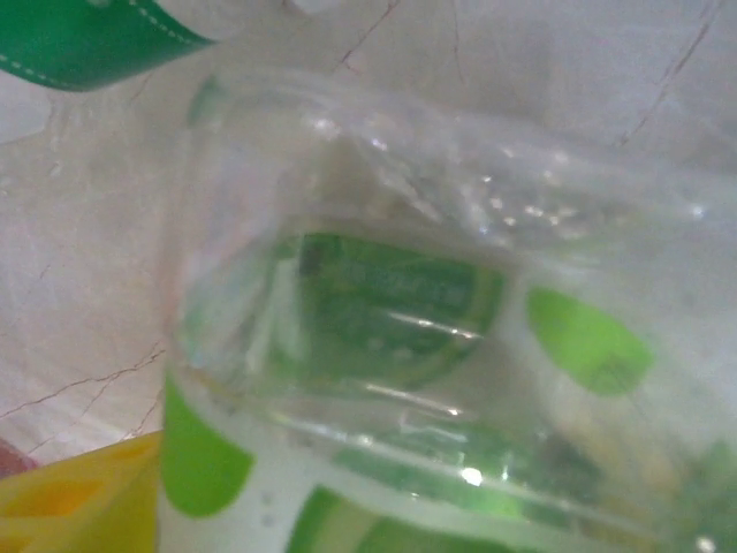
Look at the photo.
Quick one: depth of the spot at (670, 150)?
a. 0.03 m
b. 0.07 m
b. 0.07 m
the spot at (343, 280) further than 0.11 m from cam
a. No
b. Yes
a. No
Give me the range from the camera to the spot at (699, 272).
a. 0.04 m
b. 0.07 m
b. 0.07 m
please estimate depth for the spot at (417, 23)
a. 0.03 m
b. 0.07 m
b. 0.07 m
Say the depth of the spot at (499, 441).
a. 0.08 m
b. 0.16 m
c. 0.29 m
d. 0.54 m
a. 0.08 m
Please estimate how far the spot at (417, 23) lies from the spot at (699, 272).
a. 0.06 m
b. 0.18 m
c. 0.03 m
d. 0.10 m
a. 0.06 m
